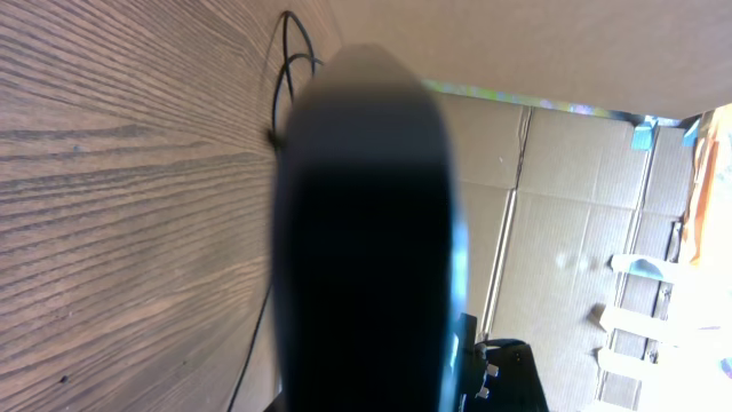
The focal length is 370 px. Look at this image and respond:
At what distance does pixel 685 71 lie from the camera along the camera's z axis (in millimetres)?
622

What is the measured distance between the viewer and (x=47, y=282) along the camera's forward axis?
181 millimetres

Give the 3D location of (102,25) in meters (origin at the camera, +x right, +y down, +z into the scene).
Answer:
(-0.136, -0.093, 0.189)

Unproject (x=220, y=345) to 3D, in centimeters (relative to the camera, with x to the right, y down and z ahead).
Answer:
(-15.6, 14.7, 39.2)

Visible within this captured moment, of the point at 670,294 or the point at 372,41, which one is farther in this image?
the point at 670,294

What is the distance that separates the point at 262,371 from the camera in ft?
1.809

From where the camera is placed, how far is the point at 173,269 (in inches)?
11.19

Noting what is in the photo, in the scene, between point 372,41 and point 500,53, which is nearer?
point 500,53

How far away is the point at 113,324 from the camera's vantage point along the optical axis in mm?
230

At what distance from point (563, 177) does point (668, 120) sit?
280mm

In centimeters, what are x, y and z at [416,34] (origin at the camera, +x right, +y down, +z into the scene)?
(8.9, -30.8, 66.5)

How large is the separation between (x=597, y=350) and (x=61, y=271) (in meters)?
1.132

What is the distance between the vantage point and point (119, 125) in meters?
0.210

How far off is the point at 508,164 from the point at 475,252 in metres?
0.245

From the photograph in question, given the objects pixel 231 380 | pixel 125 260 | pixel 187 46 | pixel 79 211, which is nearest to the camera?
pixel 79 211

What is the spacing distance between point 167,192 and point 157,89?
0.232 feet

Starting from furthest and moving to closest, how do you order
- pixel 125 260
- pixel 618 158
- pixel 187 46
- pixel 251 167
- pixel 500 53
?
pixel 618 158 → pixel 500 53 → pixel 251 167 → pixel 187 46 → pixel 125 260

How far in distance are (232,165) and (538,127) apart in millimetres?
831

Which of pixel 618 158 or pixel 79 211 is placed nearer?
pixel 79 211

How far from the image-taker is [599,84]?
73.6 cm

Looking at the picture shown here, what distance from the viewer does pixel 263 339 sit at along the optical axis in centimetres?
53.3

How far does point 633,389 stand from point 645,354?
0.100 metres

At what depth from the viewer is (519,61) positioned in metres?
0.697
